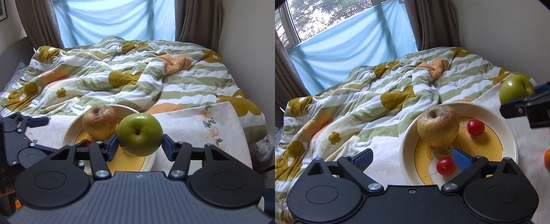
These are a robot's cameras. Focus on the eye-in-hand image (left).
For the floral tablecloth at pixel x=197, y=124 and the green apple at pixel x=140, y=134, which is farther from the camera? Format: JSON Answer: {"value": "floral tablecloth"}
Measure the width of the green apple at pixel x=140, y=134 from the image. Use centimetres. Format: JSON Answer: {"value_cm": 4.4}
